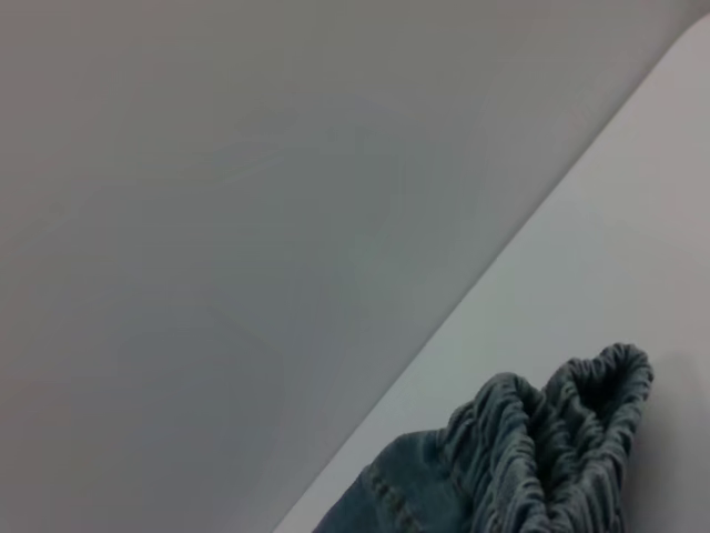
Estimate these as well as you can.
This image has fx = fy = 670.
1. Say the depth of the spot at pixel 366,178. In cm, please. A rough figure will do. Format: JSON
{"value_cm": 41}
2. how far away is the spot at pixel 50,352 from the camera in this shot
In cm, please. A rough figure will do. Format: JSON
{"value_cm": 41}
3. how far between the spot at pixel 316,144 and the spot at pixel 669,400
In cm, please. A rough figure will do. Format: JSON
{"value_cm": 23}
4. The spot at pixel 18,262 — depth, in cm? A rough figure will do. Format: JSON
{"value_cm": 38}
